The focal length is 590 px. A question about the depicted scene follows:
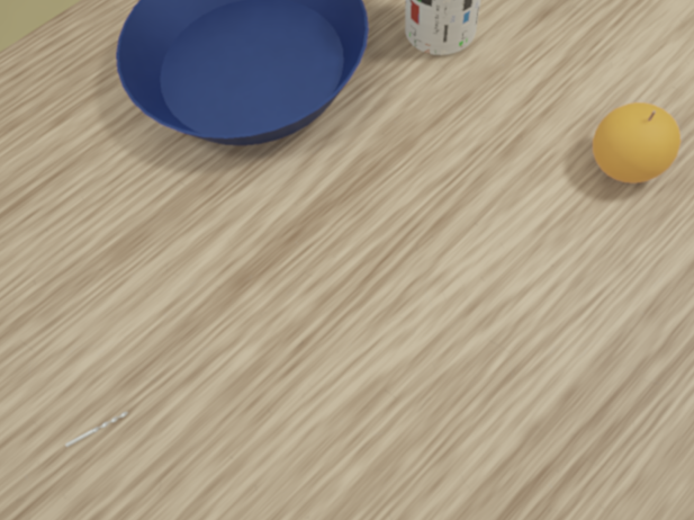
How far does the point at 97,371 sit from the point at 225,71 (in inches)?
12.21

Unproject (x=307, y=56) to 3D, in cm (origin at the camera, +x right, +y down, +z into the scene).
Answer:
(-4.0, -20.4, 58.5)

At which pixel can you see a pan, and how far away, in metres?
(245,41), 0.600 metres

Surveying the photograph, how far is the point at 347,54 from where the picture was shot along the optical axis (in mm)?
573

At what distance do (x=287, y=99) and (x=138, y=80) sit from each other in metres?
0.142

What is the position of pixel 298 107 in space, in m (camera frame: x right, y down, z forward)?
(-0.046, -0.146, 0.559)

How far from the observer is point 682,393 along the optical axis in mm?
426

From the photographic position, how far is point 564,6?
0.590 m

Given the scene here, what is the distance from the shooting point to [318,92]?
22.22 inches

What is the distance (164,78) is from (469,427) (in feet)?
1.439

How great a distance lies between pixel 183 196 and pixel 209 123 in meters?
0.080

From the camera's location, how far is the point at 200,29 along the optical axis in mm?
612

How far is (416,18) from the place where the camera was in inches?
21.35

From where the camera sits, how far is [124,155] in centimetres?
55.7

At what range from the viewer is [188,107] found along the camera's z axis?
57.0cm
